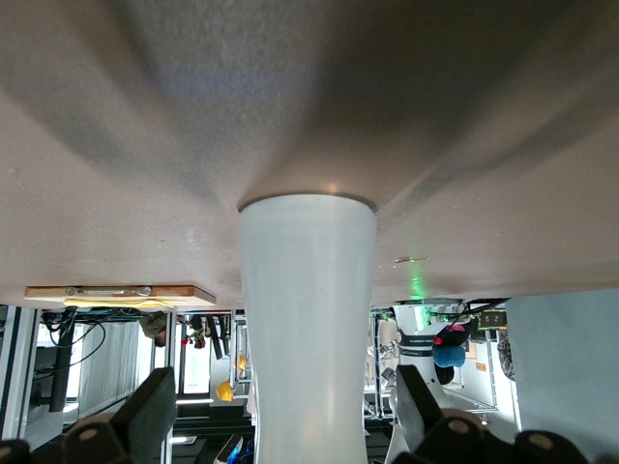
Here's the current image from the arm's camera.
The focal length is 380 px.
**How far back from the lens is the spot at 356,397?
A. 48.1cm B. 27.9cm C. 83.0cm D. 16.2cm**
D

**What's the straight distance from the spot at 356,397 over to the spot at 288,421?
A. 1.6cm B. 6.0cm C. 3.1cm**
C

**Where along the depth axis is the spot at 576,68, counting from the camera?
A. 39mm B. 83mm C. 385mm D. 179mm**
B

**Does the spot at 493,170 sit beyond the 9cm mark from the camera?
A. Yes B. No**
A

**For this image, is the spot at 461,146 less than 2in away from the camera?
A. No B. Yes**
A

